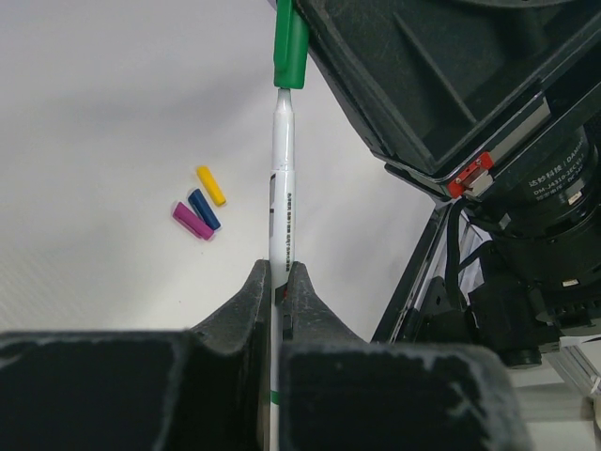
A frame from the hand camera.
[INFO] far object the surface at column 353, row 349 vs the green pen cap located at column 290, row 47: green pen cap located at column 290, row 47
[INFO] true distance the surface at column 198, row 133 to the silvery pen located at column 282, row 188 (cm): 28.5
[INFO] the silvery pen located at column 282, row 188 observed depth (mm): 133
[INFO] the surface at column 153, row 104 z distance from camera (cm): 36.8
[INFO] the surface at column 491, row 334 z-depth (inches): 14.5
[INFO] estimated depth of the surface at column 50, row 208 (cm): 27.0
